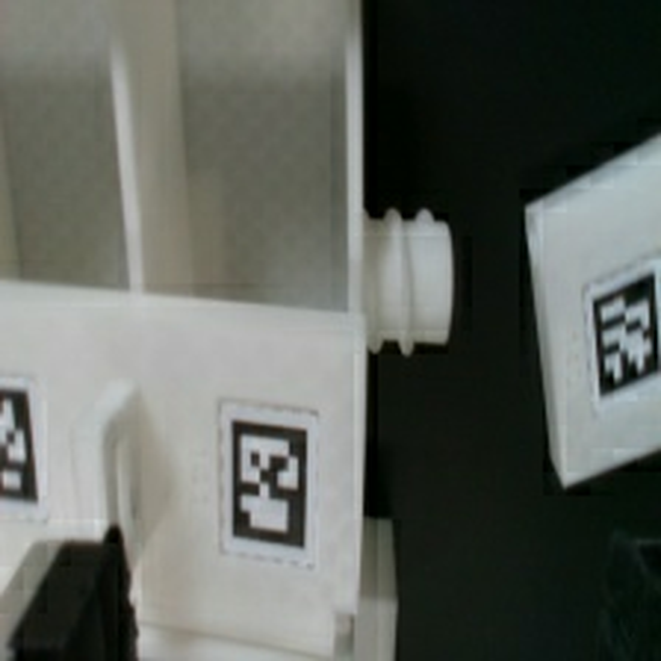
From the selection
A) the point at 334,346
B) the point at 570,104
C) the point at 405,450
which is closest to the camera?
the point at 334,346

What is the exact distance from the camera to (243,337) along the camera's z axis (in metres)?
0.119

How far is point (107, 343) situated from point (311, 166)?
74 millimetres

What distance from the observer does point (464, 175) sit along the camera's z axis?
0.531ft

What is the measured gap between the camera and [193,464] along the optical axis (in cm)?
12.5

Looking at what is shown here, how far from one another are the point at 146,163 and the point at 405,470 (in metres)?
0.111

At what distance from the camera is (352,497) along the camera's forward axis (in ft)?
0.402

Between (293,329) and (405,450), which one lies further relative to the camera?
(405,450)

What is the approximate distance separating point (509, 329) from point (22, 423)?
0.155 m

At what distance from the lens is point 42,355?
12.3cm

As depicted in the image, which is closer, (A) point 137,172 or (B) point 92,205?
(A) point 137,172

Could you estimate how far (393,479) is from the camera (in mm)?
183

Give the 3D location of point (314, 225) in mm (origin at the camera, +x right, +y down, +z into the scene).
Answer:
(-8, -20, 166)

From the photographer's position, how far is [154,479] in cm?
12.6

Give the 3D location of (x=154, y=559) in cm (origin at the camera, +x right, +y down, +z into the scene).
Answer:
(-5.0, 3.7, 13.0)

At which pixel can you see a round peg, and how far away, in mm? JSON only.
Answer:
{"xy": [414, 275], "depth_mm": 130}

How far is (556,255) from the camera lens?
0.153 meters

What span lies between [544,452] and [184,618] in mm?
132
